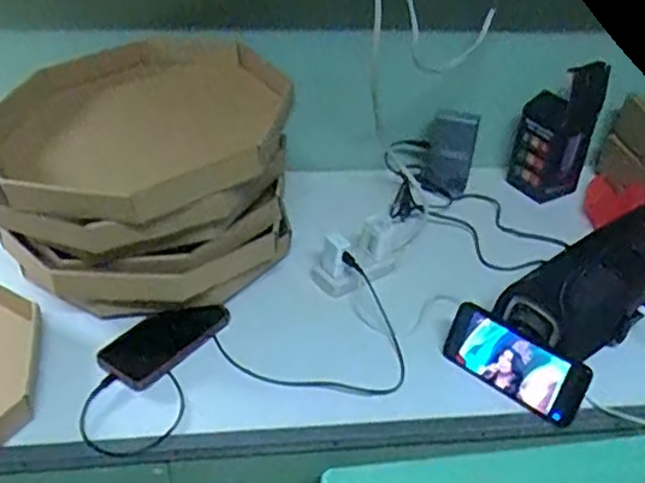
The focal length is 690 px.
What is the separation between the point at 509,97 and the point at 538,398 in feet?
1.737

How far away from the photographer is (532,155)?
44.72 inches

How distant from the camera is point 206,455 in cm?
74.7

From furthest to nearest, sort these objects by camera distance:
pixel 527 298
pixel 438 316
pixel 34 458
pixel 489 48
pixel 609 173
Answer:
pixel 609 173
pixel 489 48
pixel 438 316
pixel 527 298
pixel 34 458

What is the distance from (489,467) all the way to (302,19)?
0.995 metres

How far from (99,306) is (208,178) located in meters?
0.221

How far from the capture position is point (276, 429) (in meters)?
0.736

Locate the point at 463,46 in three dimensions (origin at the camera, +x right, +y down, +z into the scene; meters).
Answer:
(0.210, -0.291, 1.024)

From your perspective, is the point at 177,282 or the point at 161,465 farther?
the point at 177,282

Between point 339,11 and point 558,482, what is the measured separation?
1048 mm

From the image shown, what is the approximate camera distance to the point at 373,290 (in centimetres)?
91.1

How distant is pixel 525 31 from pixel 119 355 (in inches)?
29.56

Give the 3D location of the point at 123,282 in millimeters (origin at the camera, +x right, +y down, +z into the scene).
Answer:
(-235, 49, 813)

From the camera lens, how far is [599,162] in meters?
1.188

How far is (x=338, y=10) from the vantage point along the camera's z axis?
1413mm

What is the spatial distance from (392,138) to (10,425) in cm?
68.8

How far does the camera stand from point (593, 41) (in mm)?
1092

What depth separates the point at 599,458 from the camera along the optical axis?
724 mm

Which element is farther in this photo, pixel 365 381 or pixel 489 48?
pixel 489 48

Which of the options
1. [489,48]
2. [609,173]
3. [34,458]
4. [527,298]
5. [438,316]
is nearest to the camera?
[34,458]

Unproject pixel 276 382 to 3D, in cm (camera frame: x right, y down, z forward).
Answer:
(-5.3, 16.2, 78.8)

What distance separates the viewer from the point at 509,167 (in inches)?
46.35

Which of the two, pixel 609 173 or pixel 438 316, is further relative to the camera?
pixel 609 173
